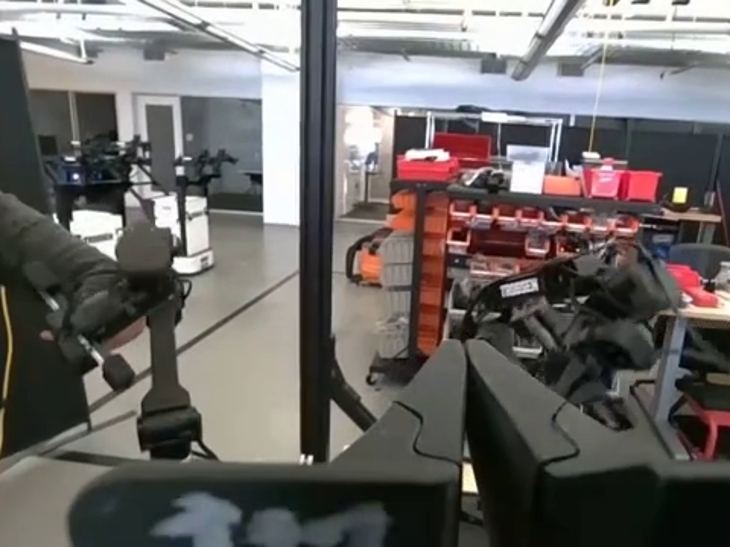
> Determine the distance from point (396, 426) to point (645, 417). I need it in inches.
Straight line: 113.7 inches.
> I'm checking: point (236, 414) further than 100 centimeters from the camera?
Yes.
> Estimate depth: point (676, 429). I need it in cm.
About 223.6 centimeters.
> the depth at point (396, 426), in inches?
The depth is 2.6 inches.
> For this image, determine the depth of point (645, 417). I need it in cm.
243.4 centimeters, roughly.
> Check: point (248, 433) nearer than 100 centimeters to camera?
No.
